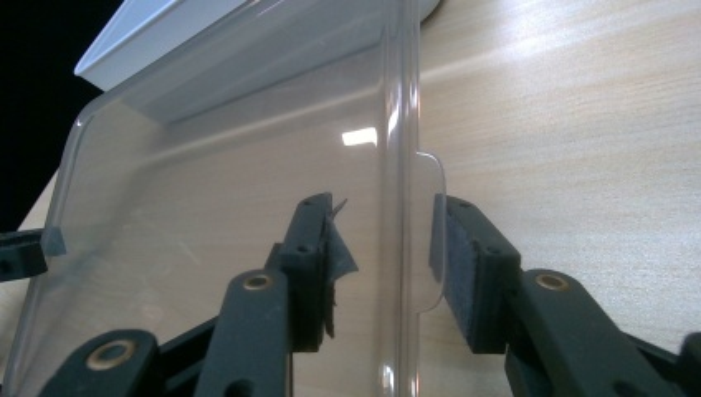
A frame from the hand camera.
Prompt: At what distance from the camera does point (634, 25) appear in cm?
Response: 13.6 centimetres

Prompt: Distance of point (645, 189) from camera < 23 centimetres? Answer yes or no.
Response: yes

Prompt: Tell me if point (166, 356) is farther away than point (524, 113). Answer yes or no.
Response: no

